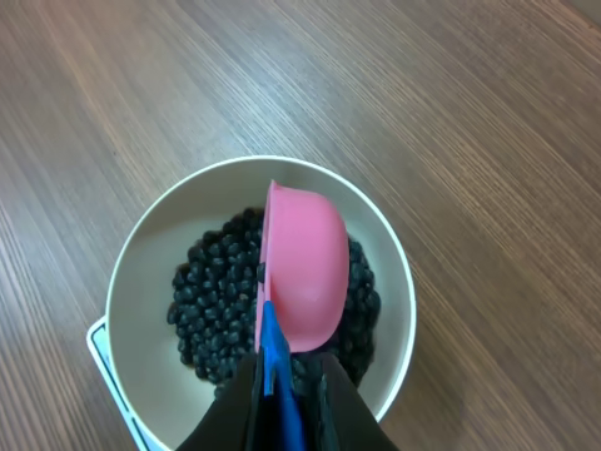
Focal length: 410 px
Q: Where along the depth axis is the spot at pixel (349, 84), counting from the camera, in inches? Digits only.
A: 13.7
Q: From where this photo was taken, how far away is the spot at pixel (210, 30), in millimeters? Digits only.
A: 388
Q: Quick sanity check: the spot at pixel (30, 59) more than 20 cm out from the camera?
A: yes
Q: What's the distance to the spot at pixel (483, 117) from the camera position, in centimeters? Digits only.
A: 32.0
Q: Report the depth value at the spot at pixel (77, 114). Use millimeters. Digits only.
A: 392
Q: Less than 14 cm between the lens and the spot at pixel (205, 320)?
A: no
